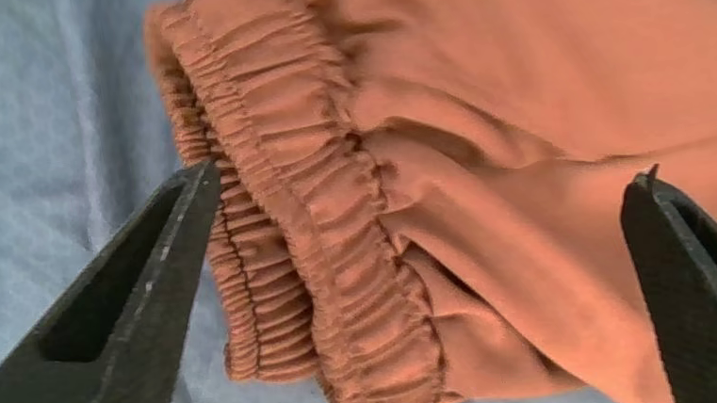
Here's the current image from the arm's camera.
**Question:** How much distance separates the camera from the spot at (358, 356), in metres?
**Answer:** 0.206 metres

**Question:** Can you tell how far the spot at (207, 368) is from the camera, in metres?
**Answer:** 0.250 metres

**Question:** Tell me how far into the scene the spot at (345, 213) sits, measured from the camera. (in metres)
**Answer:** 0.197 metres

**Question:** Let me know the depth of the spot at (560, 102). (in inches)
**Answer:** 8.9 inches

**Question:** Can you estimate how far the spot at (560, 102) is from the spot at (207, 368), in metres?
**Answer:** 0.174 metres

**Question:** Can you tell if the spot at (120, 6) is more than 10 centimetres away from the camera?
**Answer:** yes

